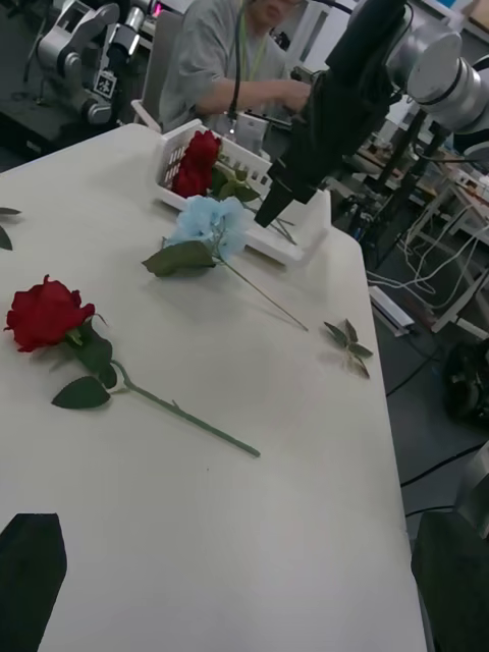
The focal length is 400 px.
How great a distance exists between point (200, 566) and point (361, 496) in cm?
22.8

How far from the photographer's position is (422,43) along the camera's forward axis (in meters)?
0.397

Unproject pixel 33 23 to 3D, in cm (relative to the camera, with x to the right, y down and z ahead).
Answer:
(-188.0, -272.5, 355.7)

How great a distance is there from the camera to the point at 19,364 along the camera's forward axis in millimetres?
414

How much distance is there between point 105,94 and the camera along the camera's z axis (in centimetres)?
187.6

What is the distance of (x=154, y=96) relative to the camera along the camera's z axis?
1.522 meters

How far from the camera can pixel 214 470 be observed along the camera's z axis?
16.66 inches

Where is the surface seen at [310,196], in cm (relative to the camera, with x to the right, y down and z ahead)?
(8.5, -16.3, 49.9)

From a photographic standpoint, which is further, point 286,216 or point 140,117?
point 140,117

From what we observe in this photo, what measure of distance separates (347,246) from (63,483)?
0.970 meters

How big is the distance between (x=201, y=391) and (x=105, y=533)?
0.647 feet

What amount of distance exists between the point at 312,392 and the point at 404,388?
1.812 metres

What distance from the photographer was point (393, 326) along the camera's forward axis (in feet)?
8.666

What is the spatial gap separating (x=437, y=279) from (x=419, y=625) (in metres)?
3.790

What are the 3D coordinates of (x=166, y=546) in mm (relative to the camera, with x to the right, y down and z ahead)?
(-66, 193, 347)

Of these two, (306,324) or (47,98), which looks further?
(47,98)

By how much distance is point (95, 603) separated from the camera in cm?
29.7

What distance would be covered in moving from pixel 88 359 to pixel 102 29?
2.224 metres

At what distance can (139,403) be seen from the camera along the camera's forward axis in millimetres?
442

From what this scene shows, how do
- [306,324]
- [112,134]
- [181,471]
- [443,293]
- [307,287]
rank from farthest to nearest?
[443,293] > [112,134] > [307,287] > [306,324] > [181,471]

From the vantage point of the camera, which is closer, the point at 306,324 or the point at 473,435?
the point at 306,324

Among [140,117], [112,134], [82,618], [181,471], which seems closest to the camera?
[82,618]

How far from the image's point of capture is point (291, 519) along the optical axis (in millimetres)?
421
